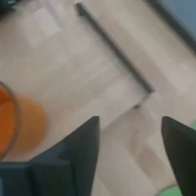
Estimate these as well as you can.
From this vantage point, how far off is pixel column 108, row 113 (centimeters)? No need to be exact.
30
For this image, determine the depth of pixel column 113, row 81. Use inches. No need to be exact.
12
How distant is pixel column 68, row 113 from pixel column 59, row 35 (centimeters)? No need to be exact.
15
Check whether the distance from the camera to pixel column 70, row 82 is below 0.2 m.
no
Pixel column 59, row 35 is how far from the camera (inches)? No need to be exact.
14
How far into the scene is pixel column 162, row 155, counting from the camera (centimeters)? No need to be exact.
41
